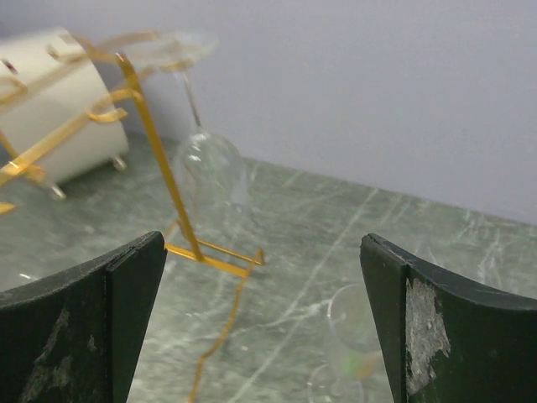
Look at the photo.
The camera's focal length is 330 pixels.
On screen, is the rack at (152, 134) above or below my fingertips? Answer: above
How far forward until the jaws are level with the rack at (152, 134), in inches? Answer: 7 inches
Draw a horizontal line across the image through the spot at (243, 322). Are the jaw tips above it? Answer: yes
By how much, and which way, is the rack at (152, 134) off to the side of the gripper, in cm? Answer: 12 centimeters to the left
